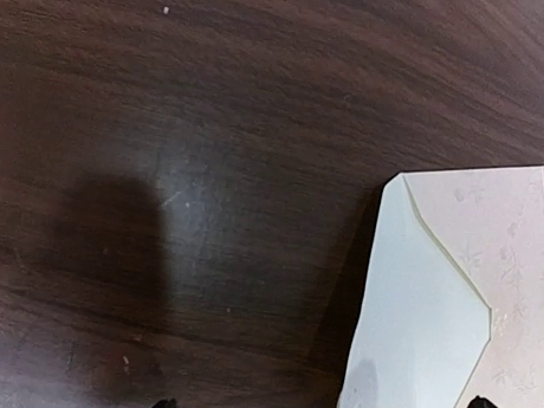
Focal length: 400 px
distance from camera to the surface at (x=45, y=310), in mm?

approx. 120 mm

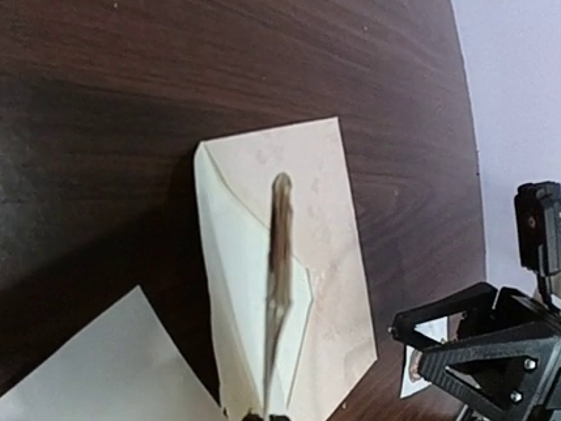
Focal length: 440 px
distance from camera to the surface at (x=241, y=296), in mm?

approx. 178 mm

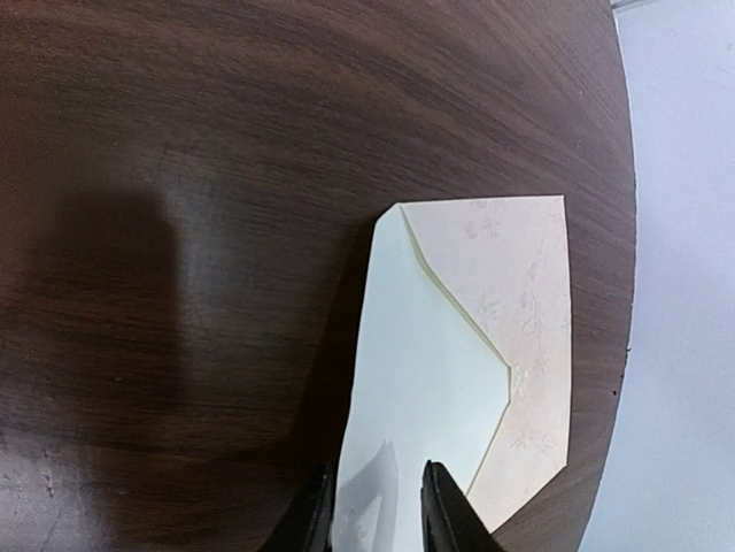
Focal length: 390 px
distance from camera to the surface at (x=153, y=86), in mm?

approx. 81 mm

